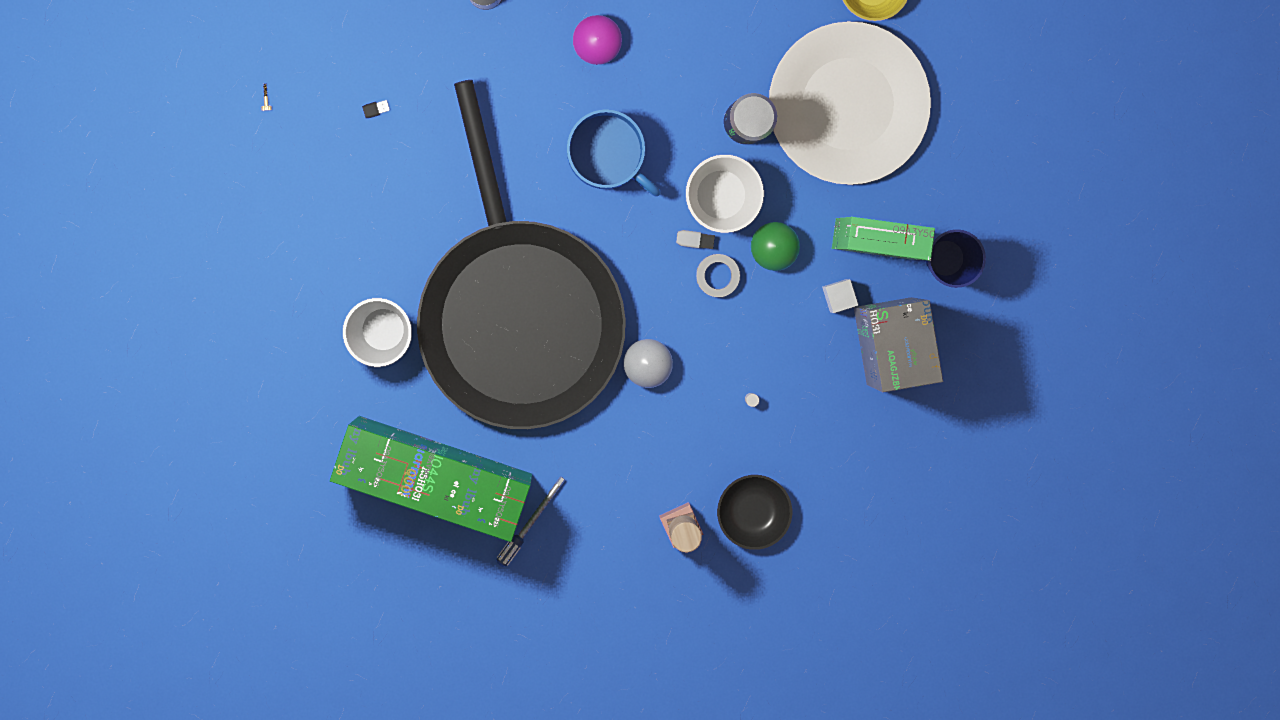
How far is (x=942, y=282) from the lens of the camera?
3.140 meters

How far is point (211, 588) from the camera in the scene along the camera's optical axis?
10.585ft

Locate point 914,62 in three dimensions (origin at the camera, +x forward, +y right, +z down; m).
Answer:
(3.201, 0.318, -0.344)

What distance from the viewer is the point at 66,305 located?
10.525 feet

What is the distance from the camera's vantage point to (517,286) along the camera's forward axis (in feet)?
10.553

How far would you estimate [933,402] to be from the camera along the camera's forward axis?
3239 mm

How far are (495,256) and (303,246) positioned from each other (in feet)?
0.732

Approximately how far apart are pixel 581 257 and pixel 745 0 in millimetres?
355

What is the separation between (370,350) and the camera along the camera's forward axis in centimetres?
318.9

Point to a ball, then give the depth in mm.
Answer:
(597,39), 3154 mm

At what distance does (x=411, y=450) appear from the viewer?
3.060 meters

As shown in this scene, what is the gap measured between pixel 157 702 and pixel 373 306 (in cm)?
53.2

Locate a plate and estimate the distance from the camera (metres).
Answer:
(850, 102), 3.218 metres

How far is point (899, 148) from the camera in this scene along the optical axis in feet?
10.531

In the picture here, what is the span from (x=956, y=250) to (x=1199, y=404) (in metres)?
0.340

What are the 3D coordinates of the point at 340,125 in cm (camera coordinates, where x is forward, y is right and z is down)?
(320.7, -34.7, -27.2)
